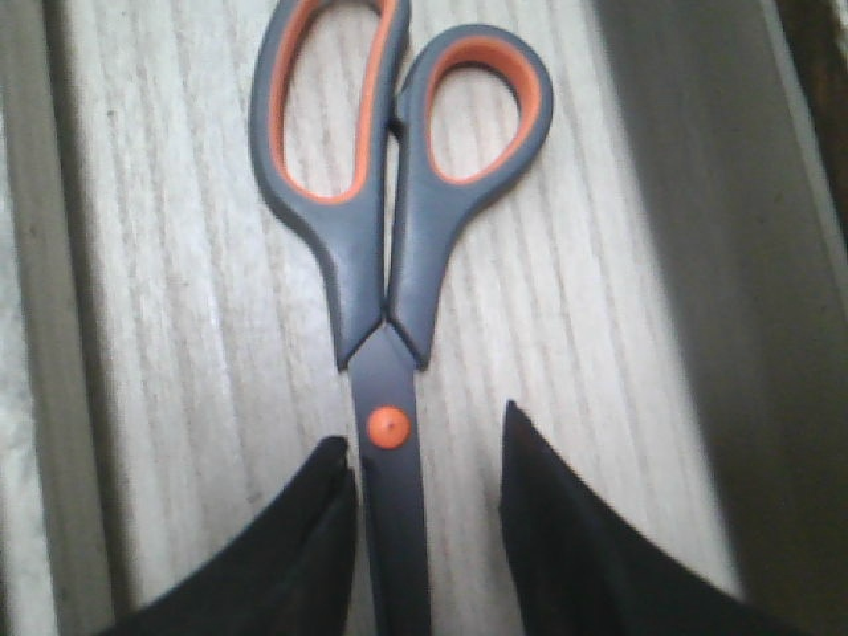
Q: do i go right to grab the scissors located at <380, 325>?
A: no
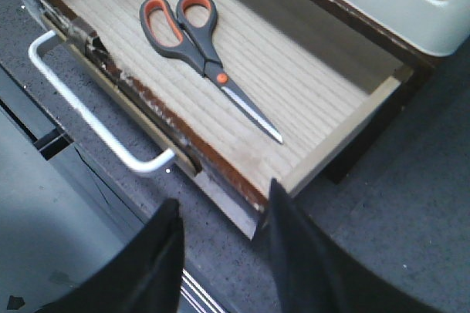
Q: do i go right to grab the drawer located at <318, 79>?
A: yes
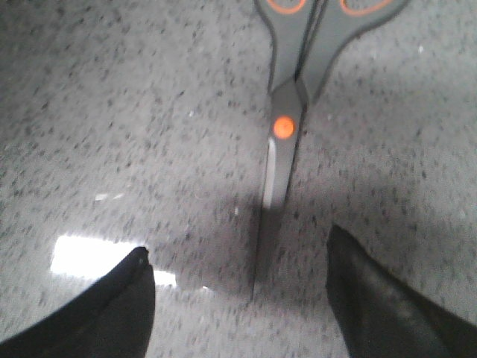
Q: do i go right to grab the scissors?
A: yes
